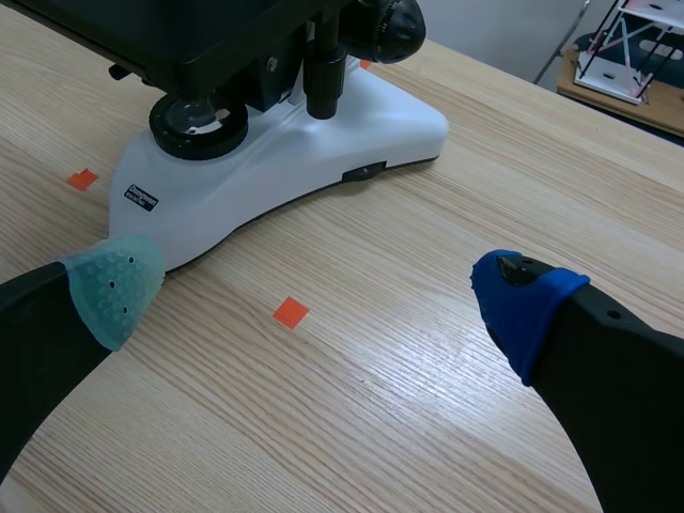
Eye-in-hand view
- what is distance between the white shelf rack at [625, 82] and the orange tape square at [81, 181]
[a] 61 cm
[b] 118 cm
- b
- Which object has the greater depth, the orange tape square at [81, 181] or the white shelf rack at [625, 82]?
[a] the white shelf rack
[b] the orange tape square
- a
